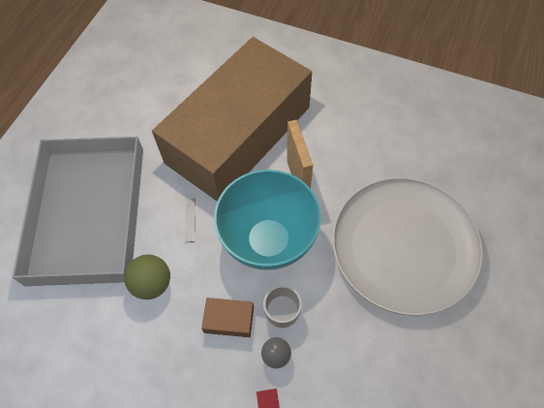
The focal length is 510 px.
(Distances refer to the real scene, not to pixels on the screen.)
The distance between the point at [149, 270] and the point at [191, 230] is 12 centimetres.
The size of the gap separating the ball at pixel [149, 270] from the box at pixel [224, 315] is 6 centimetres.
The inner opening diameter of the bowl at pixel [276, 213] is 15 centimetres.
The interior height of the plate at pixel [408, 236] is 2 centimetres.
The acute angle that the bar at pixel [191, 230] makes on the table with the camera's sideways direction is 87 degrees.
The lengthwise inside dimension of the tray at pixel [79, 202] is 24 centimetres.
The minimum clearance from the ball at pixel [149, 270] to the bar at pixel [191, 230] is 5 centimetres.
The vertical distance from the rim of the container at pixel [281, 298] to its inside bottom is 4 centimetres.
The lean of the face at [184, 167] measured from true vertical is 0 degrees.
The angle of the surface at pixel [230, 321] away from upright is 90 degrees.
